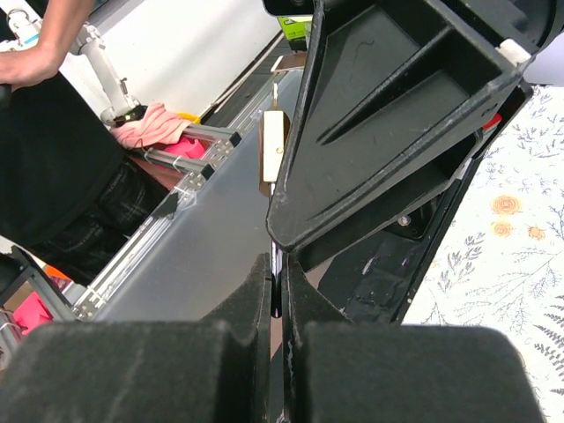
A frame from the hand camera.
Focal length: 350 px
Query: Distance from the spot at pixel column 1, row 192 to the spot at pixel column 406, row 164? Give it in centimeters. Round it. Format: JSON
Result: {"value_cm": 93}
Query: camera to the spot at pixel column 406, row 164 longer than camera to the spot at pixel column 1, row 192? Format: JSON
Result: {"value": false}
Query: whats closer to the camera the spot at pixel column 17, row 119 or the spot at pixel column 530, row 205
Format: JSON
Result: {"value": "spot at pixel column 530, row 205"}
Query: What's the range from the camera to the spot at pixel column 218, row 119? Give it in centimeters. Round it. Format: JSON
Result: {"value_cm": 267}
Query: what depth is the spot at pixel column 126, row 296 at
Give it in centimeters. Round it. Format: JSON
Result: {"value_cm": 67}
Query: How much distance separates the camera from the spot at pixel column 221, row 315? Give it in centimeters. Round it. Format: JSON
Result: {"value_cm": 8}
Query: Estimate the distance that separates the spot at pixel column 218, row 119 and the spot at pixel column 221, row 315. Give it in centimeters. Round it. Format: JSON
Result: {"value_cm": 274}
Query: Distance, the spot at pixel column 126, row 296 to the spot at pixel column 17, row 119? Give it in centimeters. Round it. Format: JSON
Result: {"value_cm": 45}
